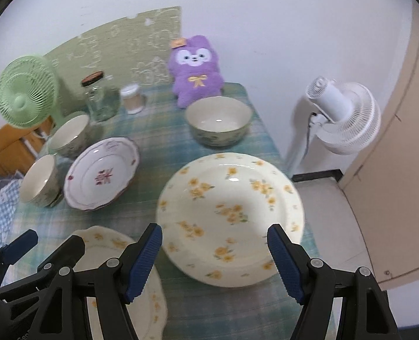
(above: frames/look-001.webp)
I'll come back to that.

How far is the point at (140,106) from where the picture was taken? About 45.8 cm.
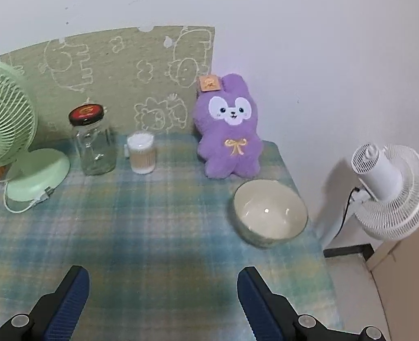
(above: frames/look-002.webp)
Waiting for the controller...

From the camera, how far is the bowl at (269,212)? The camera is 42.6 cm from the bowl at (269,212).
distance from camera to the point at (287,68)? 54.0 cm, roughly.
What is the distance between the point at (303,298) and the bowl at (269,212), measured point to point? Around 15.8 cm, point to point.
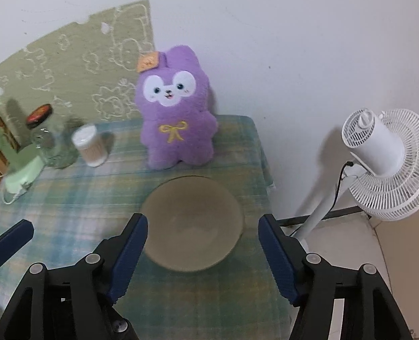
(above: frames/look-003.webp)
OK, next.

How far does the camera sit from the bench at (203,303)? Close to 22.2 cm.
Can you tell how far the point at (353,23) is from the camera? Estimated at 27.9 cm.
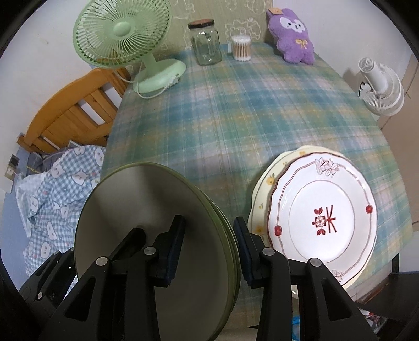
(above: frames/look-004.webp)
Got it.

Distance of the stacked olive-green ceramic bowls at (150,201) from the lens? Roughly 12.3 cm.
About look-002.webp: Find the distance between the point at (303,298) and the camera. The depth is 33.6 cm.
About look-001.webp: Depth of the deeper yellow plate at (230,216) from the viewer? Around 25.8 cm.
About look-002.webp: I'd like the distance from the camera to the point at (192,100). Estimated at 56.9 cm.
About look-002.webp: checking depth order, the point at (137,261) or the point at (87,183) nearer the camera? The point at (137,261) is nearer the lens.
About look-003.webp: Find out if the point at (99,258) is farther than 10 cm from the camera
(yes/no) No
